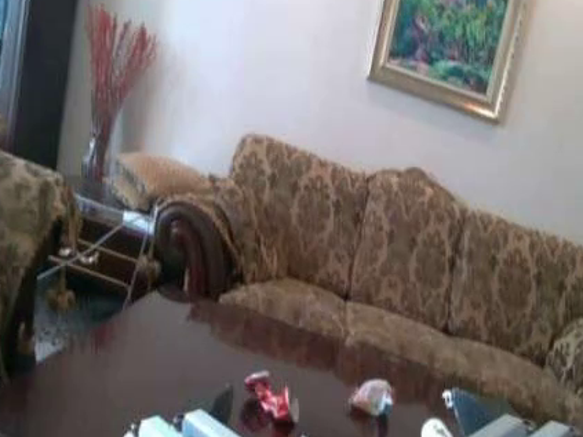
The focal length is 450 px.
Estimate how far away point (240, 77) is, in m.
2.729
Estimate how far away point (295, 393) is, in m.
1.013
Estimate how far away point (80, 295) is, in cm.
207.4
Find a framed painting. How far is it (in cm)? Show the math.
Pixel: (455, 3)
Edge pixels: (384, 11), (518, 41)
Size in the image = sqrt((518 - 384)**2 + (41 - 11)**2) = 137 px
True size ~ 79.4 cm
Depth = focal length * true size / size in the image = 450 * 79.4 / 137 = 260.8 cm
